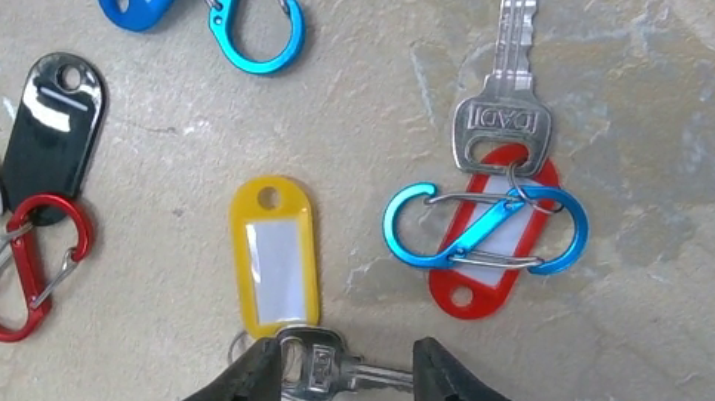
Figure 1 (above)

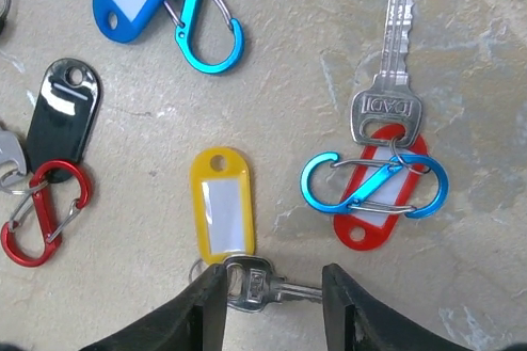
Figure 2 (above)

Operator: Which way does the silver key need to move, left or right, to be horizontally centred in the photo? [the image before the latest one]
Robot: left
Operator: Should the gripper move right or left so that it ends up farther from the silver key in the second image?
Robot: left
